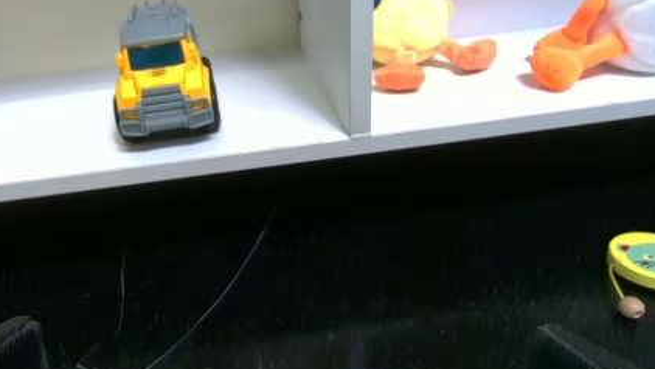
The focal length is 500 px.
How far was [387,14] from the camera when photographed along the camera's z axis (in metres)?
0.356

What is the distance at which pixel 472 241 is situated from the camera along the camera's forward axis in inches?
14.95

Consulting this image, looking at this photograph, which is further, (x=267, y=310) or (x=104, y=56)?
(x=104, y=56)

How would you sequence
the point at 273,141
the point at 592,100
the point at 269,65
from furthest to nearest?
the point at 269,65 → the point at 592,100 → the point at 273,141

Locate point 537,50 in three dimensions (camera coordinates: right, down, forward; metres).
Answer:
(0.139, -0.090, 0.365)

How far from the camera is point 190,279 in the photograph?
1.121 ft

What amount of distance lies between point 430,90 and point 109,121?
0.224 metres

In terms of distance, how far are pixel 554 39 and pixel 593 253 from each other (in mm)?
148

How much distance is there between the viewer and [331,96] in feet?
1.141

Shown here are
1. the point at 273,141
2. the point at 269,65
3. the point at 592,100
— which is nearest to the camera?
the point at 273,141

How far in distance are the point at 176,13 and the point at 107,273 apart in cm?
18.8

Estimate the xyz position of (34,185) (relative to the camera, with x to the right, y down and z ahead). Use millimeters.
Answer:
(-173, 0, 276)

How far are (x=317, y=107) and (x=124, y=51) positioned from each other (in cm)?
13.1

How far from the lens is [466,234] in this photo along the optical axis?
385 millimetres

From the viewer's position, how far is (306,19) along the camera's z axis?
412mm

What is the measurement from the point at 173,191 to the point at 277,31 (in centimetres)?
17.3

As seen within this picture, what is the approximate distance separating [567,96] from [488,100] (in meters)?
0.047

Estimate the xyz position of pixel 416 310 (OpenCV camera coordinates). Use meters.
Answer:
(0.053, 0.078, 0.319)

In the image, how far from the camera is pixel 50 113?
0.354 m

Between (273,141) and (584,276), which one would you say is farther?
(584,276)

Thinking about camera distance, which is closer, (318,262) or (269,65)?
(318,262)

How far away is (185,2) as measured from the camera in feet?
1.406

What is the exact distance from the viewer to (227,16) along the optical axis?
443mm
